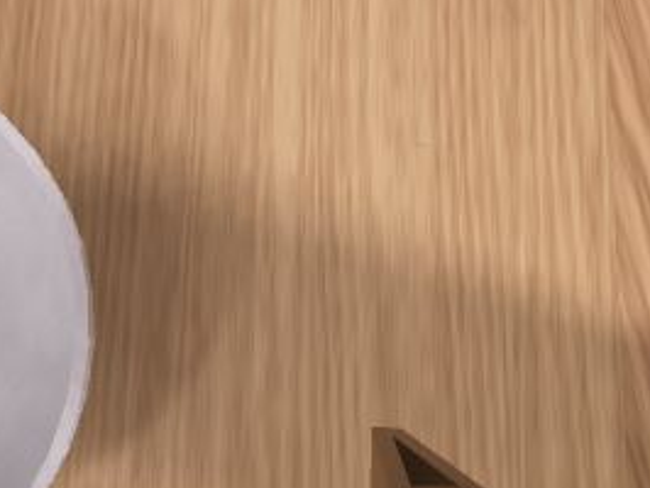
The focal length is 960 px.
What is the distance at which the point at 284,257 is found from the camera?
0.261 m

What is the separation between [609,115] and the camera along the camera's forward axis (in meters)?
0.260

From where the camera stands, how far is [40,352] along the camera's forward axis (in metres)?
0.251

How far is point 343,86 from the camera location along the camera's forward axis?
0.264 m

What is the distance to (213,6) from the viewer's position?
26.7 centimetres

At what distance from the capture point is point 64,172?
265 mm

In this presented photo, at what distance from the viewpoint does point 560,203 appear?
0.259 m
